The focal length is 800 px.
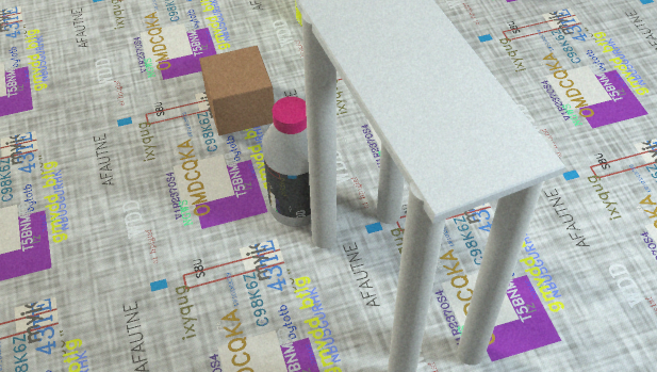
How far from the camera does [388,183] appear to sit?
2.271 feet

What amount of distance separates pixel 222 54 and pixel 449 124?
395 mm

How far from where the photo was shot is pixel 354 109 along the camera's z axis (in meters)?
0.826

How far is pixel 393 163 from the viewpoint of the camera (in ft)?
2.193

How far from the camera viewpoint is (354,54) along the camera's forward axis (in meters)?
0.494

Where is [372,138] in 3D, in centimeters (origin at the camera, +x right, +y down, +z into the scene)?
(4.4, -4.8, 80.3)

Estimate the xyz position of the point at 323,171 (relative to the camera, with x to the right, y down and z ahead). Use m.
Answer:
(-0.004, -0.012, 0.633)

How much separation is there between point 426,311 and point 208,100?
0.393 meters

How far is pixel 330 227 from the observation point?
0.701 metres

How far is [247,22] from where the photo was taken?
35.67 inches

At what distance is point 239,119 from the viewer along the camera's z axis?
796mm

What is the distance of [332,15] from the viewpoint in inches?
20.29

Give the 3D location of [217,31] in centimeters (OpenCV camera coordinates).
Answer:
(-12.5, -17.4, 89.8)

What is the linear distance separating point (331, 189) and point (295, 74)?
238 mm

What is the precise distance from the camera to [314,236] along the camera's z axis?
0.716 meters

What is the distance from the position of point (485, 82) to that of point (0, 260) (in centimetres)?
47.7
